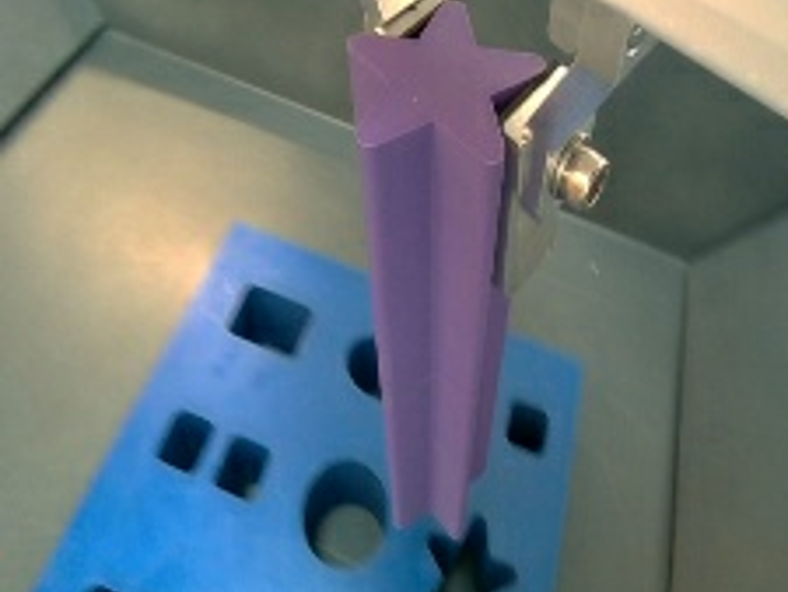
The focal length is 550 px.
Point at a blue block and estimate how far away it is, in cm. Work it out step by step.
Location: (211, 565)
Opposite edges: (90, 495), (559, 555)
Span in pixels = sqrt((559 - 90)^2 + (555 - 495)^2) = 473 px
Physical span: about 23.5 cm
Distance from the camera = focal length * physical span / span in pixels = 550 * 23.5 / 473 = 27.3 cm
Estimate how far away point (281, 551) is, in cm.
26.5
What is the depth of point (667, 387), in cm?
39.2
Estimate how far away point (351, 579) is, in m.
0.263
